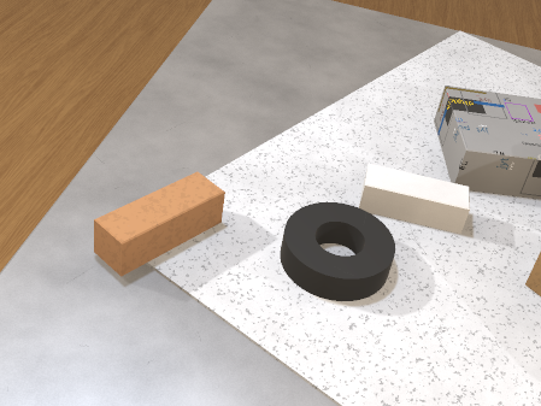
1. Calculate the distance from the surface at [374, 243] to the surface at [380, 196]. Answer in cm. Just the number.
5.3
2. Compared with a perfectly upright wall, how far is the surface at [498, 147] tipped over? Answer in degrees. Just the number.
89
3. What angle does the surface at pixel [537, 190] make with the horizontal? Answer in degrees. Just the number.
90
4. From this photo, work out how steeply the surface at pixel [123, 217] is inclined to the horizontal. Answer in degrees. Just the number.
0
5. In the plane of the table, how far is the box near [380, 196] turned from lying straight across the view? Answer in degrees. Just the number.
12
